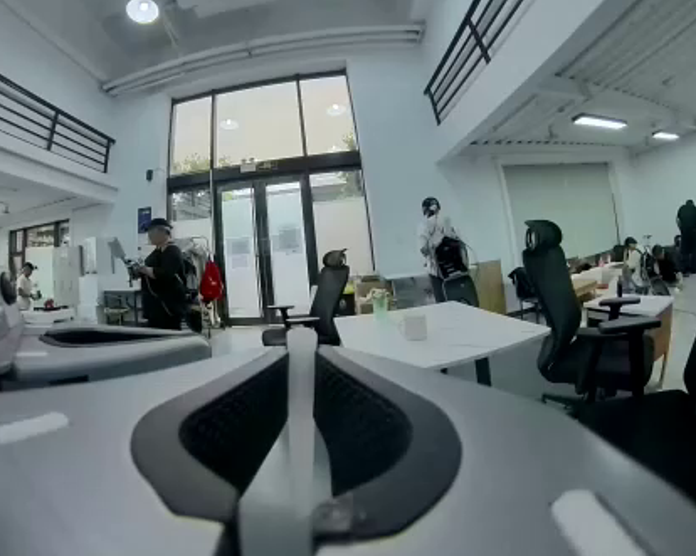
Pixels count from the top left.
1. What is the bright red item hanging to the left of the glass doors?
It appears to be a red bag or garment.
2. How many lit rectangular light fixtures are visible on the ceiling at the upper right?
Two lit rectangular light fixtures are visible there.
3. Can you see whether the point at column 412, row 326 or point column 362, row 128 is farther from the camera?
Point column 362, row 128
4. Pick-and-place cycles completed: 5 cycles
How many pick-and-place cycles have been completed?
A total of 5 cycles have been completed.
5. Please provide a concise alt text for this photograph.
A wide-angle view shows a bright, high-ceilinged workspace with people, desks and office chairs beyond a grey device in the foreground.
